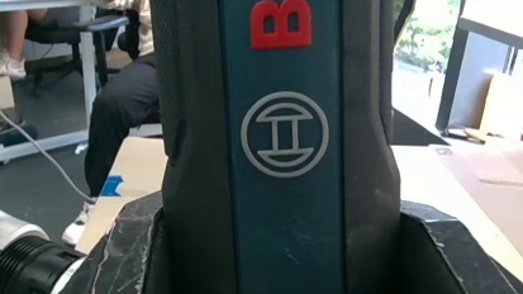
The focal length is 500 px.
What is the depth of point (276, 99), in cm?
6.7
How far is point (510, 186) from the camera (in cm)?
55.5
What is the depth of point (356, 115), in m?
0.068
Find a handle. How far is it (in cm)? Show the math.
Location: (274, 105)
Edge pixels: (170, 156), (390, 152)
Span in the image = √((390 − 170)² + (156 − 152)²) = 220 px
Actual span ≈ 3.2 cm
Distance from the camera = focal length × actual span ÷ span in the image = 500 × 3.2 ÷ 220 = 7.3 cm
